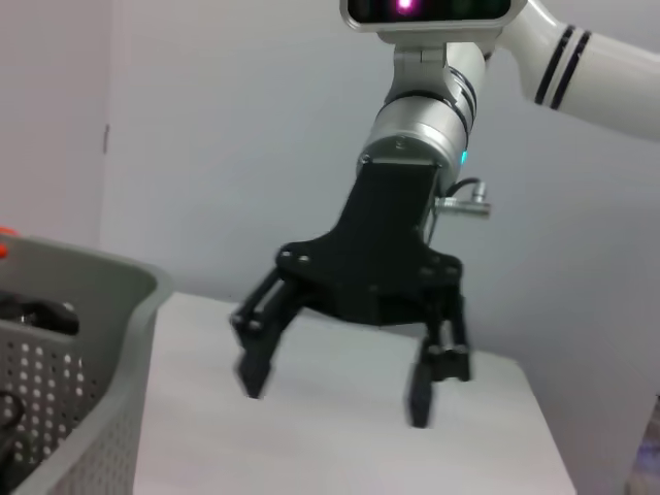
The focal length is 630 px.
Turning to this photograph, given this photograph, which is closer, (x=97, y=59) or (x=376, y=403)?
(x=376, y=403)

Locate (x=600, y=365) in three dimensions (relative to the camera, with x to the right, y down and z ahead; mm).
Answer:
(372, 153, 850)

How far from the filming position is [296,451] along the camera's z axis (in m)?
0.541

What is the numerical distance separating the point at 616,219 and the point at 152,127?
599 mm

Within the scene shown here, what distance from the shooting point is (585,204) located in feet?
2.599

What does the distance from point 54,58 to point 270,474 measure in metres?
0.486

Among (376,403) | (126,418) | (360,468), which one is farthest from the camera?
(376,403)

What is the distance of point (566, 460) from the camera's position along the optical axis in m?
0.901

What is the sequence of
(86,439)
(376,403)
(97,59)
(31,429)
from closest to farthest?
(86,439), (31,429), (376,403), (97,59)

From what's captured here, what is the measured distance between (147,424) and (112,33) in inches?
19.45

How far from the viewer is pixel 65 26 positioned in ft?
2.238

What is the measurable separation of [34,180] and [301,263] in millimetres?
481

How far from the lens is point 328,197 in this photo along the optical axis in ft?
2.739

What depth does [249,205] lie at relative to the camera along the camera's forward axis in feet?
2.766

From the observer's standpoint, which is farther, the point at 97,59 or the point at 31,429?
the point at 97,59

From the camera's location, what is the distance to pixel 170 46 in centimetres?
78.7

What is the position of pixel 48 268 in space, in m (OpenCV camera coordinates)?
(-0.168, 0.011, 0.390)

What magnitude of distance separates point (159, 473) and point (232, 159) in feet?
1.472

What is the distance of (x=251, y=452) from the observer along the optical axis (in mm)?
528

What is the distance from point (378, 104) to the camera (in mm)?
797

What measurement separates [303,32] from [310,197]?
20.6cm

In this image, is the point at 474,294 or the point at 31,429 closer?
the point at 31,429

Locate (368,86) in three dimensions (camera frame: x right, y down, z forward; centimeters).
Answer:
(5.7, -20.8, 79.0)
